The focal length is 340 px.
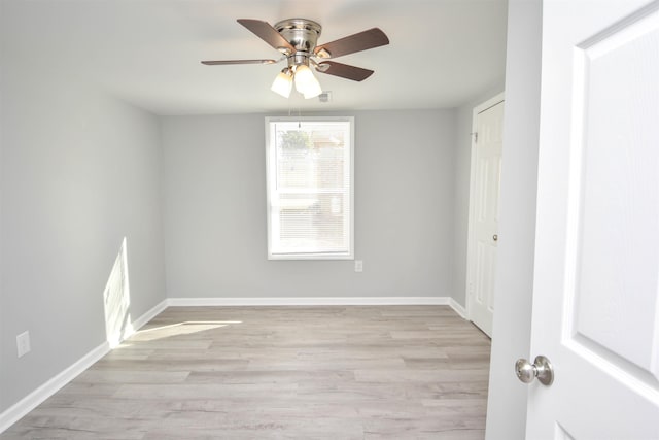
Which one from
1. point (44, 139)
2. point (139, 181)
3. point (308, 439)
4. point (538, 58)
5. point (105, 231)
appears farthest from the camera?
point (139, 181)

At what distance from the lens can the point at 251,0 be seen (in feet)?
5.00

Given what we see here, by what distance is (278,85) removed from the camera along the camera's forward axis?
193cm

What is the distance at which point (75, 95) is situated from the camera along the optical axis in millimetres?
2494

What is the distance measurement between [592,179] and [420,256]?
332 cm

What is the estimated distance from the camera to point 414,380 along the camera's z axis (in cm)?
238

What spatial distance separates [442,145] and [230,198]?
2.46 m

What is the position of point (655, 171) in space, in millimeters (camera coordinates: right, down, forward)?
(517, -77, 539)

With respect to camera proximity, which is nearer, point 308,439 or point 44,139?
point 308,439

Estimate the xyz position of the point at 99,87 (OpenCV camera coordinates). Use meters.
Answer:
(-1.83, -1.06, 2.71)

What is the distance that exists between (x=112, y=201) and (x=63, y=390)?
1458 mm

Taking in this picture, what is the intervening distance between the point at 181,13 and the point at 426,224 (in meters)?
3.07

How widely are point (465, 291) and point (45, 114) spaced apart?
12.5 feet

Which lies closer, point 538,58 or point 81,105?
point 538,58

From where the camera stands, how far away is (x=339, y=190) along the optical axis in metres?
3.84

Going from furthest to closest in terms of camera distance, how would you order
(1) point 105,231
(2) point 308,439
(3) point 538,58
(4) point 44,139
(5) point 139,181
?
(5) point 139,181 → (1) point 105,231 → (4) point 44,139 → (2) point 308,439 → (3) point 538,58

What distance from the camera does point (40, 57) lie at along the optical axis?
207cm

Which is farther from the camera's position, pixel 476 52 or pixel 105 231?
pixel 105 231

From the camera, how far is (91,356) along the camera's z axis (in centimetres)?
265

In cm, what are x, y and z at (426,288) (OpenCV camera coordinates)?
(112, 79, 393)

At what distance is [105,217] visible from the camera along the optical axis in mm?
2840

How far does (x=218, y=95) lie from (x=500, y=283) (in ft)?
8.94

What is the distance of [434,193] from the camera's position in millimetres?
3846
